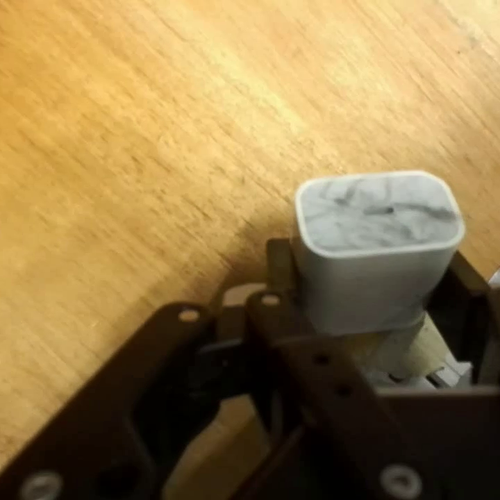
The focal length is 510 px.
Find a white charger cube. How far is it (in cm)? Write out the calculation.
Pixel: (380, 228)
Edges: (296, 259), (458, 244)
Size in pixels = sqrt((458 - 296)**2 + (259 - 244)**2) = 163 px
Physical size ~ 4.1 cm
Distance from the camera = focal length * physical size / size in pixels = 510 * 4.1 / 163 = 12.8 cm
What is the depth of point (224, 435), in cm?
19.4
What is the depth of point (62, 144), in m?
0.20
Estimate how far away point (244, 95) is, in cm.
21.6
